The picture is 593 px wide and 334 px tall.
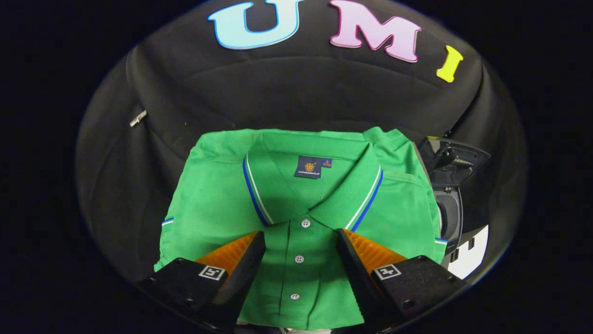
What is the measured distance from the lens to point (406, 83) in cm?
45.2

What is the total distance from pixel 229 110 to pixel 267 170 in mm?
623

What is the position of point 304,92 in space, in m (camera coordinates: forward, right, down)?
(0.573, 0.028, -0.356)

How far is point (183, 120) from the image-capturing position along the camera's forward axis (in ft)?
2.073

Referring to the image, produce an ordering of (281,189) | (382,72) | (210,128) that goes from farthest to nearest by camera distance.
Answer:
(210,128) > (382,72) > (281,189)

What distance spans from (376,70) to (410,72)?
17.7 centimetres

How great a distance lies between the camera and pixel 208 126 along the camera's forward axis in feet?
2.333

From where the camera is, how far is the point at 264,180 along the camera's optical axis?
17.5 cm

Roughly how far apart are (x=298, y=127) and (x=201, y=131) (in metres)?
0.553

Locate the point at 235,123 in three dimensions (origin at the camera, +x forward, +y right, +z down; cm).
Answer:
(71.5, -31.2, -25.3)

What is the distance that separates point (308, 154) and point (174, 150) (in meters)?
0.914

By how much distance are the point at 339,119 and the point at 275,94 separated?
32.7 centimetres

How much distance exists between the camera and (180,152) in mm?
747

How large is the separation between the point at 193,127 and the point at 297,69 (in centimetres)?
64.7

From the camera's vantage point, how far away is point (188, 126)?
0.678 meters

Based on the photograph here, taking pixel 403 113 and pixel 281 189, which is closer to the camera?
pixel 281 189

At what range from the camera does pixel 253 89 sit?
546mm

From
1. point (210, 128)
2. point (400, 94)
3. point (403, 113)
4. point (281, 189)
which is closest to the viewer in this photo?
point (281, 189)

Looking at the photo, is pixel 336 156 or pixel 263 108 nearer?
pixel 336 156

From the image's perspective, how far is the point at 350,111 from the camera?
0.647m

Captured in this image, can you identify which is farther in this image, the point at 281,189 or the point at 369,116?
the point at 369,116

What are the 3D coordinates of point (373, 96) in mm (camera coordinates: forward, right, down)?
(561, 344, -366)

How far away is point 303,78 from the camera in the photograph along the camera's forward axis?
509 millimetres
